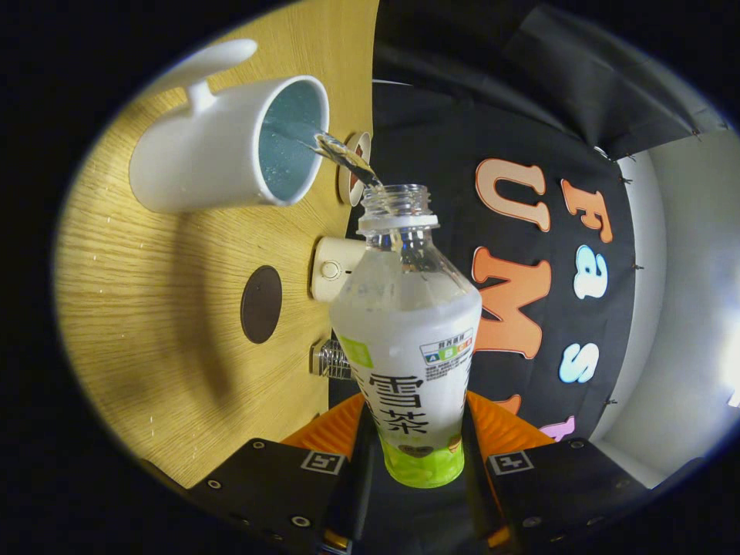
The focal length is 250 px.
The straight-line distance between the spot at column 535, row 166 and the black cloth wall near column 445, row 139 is 14.7 in.
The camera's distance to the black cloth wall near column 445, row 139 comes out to 28.3 in.
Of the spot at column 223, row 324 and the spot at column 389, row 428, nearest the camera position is the spot at column 389, row 428.
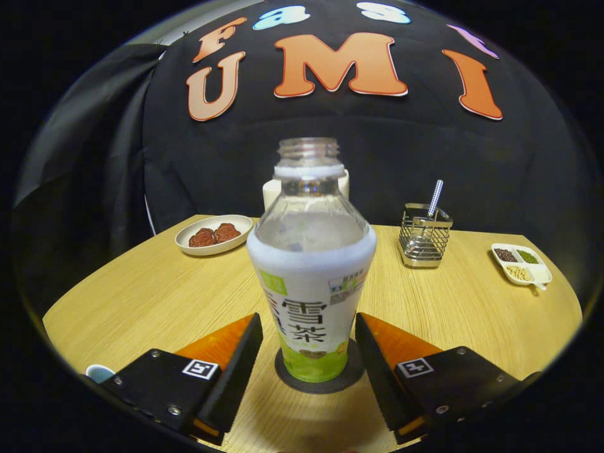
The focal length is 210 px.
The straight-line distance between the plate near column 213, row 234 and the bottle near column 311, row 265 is 16.4 in.
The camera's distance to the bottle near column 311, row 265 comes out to 2.8 in.
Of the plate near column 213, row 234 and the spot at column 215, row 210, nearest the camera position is the plate near column 213, row 234.
